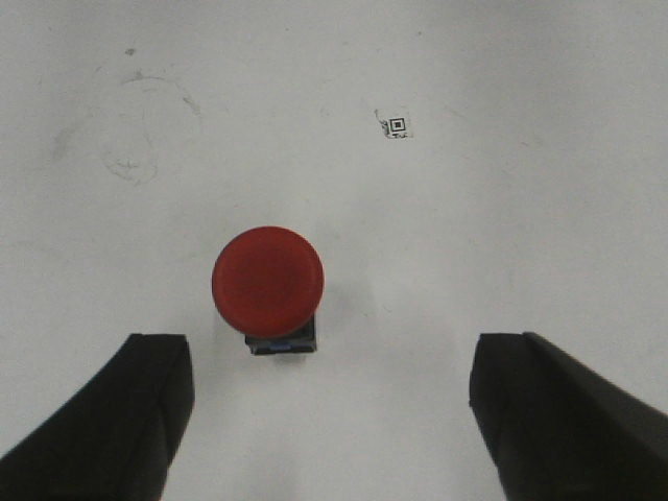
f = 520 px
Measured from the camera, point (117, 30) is 29.3 cm away.
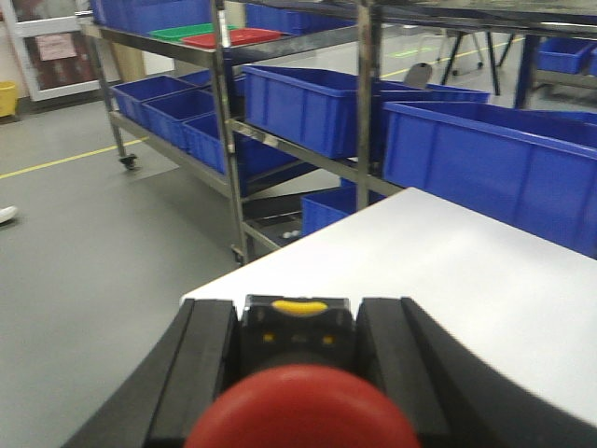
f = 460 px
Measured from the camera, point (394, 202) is 84.0 cm away.
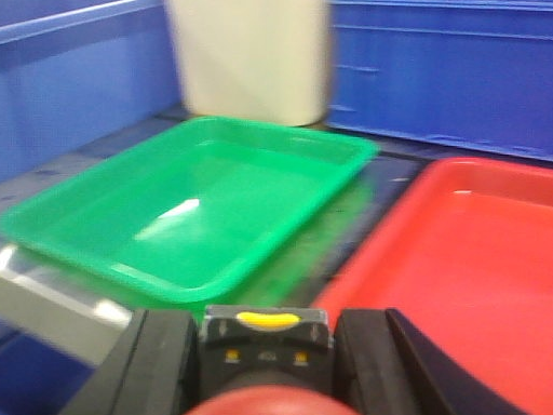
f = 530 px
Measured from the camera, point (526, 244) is 45.5 cm away.
